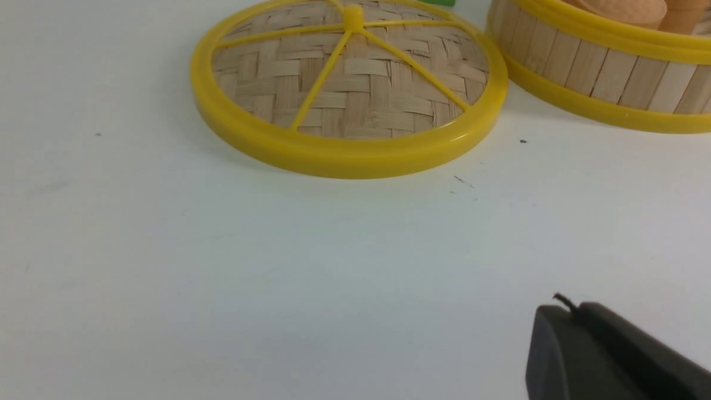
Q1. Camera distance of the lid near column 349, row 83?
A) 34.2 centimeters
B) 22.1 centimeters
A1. A

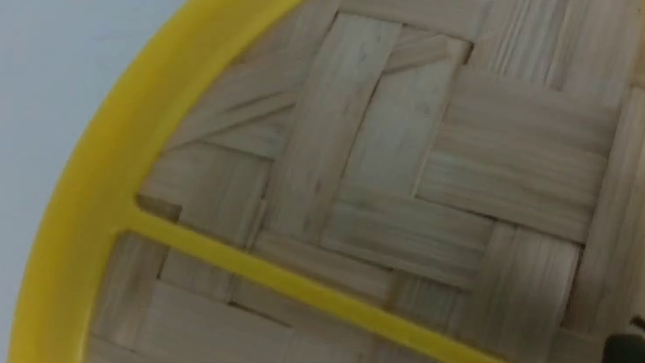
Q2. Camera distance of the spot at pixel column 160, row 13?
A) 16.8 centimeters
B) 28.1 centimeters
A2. B

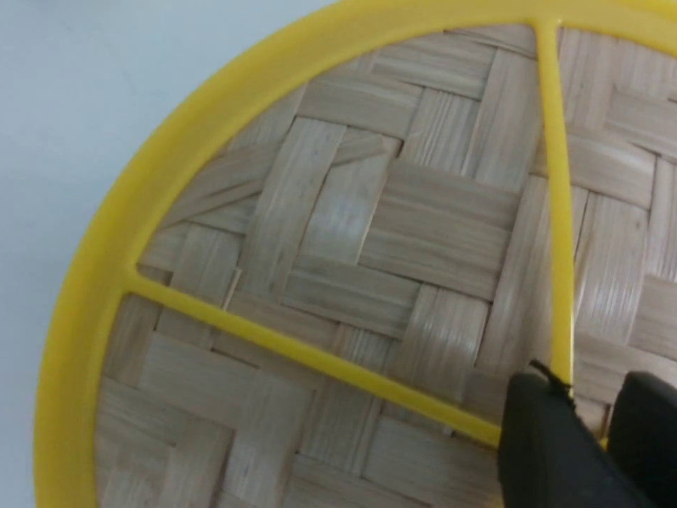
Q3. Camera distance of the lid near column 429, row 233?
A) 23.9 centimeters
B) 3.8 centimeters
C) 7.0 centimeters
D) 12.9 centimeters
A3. D

